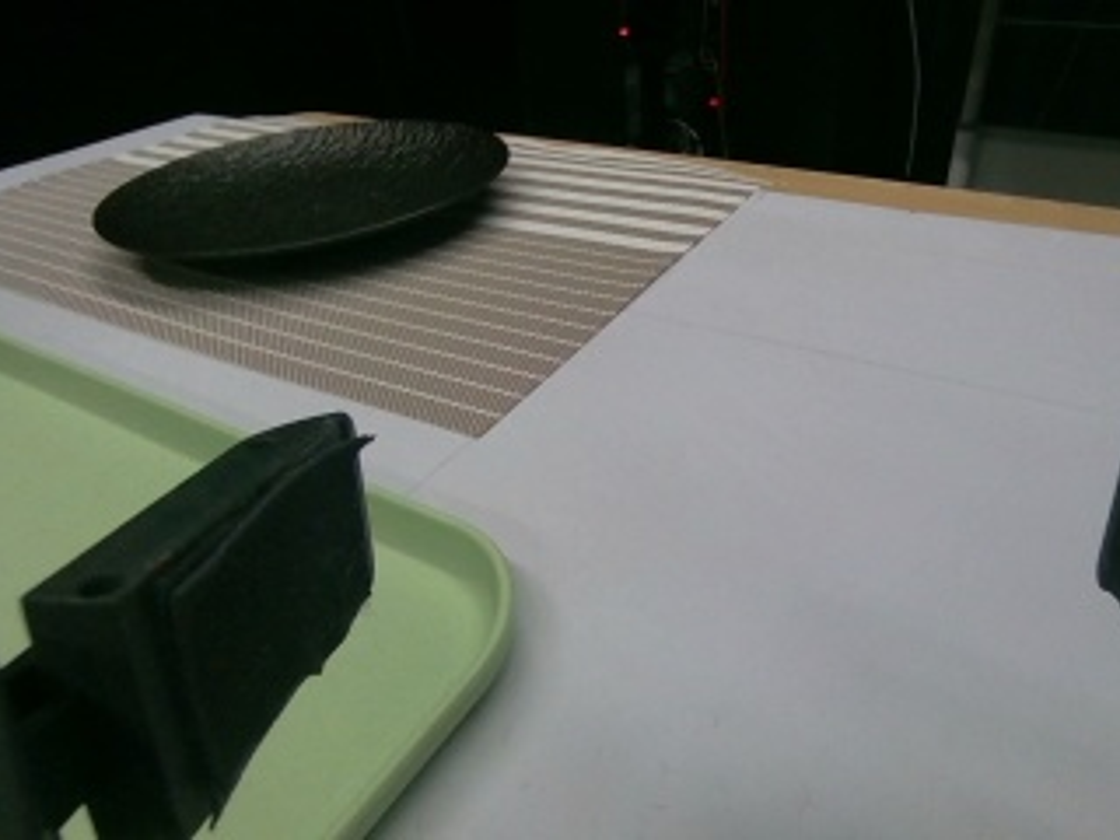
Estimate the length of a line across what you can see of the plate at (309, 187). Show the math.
Real span ≈ 20.3 cm
Opposite edges: (95, 224), (509, 155)
Apparent span = sqrt((509 - 95)^2 + (224 - 155)^2) = 420 px
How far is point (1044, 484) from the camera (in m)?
0.218
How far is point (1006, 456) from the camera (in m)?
0.230
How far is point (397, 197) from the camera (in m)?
0.413
